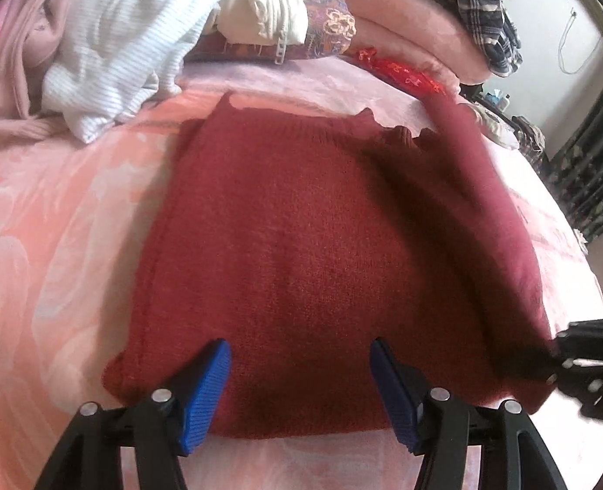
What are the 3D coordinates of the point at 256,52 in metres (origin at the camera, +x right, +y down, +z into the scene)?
(-0.073, -0.322, 0.357)

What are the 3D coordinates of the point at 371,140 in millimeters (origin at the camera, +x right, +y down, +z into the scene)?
(70, -105, 248)

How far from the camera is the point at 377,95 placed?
1.472 ft

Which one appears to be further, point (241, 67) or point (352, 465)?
point (241, 67)

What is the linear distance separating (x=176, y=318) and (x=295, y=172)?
0.13 meters

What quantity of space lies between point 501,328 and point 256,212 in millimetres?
178

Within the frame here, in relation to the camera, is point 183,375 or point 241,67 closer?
point 183,375

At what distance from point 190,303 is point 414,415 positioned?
0.11 m

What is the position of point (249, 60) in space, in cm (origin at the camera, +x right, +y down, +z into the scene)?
(-9.0, -33.4, 39.1)

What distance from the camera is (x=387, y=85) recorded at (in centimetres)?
53.4

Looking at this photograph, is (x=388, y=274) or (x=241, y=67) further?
(x=241, y=67)

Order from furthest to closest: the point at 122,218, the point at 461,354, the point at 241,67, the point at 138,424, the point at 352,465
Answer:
the point at 241,67 → the point at 122,218 → the point at 461,354 → the point at 352,465 → the point at 138,424

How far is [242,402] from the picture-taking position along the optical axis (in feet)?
0.35

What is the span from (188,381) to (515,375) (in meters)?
0.19

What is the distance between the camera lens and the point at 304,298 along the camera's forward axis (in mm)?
138

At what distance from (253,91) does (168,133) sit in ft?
0.48

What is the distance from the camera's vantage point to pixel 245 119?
0.728 feet

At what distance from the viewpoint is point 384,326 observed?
0.14m

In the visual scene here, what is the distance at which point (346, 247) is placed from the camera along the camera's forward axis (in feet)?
0.54

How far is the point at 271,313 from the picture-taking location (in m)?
0.13

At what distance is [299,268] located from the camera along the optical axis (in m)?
0.15

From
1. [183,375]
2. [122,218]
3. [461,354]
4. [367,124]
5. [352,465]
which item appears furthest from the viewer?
[367,124]

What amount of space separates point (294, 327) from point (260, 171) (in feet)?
0.36
